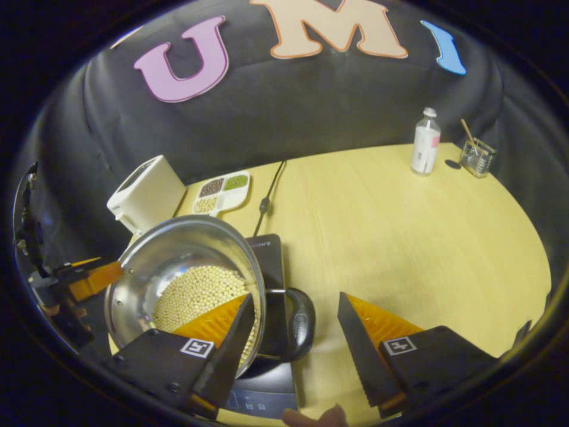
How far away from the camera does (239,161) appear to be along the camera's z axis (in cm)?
54.6

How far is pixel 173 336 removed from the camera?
2.61 inches

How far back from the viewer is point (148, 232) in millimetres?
241

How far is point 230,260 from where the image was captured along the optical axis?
0.775 feet

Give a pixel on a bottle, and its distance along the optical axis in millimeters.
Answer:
(425, 142), 308 millimeters

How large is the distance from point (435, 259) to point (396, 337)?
25.5cm

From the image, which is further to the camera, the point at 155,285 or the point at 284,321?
the point at 155,285

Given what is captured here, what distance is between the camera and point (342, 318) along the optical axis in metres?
0.125

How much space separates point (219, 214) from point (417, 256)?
1.408ft

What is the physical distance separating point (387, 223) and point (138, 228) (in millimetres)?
560

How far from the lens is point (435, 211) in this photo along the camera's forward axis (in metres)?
0.298

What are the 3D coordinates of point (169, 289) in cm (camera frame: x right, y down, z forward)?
(-18.5, 13.4, 23.9)

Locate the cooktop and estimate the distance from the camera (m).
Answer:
(270, 255), 0.267 m

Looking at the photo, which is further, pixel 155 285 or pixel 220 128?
pixel 220 128

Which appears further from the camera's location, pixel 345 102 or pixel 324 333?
pixel 345 102

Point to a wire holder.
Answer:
(476, 157)

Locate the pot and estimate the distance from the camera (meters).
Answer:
(176, 261), 0.260 meters

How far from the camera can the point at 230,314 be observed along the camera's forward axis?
11.0 cm

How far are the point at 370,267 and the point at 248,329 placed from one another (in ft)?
0.737

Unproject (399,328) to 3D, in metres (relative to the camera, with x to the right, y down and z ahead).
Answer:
(0.065, 0.076, 0.076)

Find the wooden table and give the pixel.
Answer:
(419, 237)

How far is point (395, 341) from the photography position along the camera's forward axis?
0.059 meters
